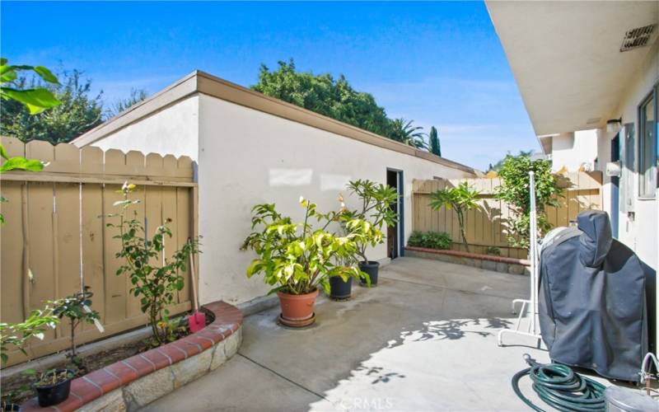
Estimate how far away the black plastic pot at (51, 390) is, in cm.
179.8
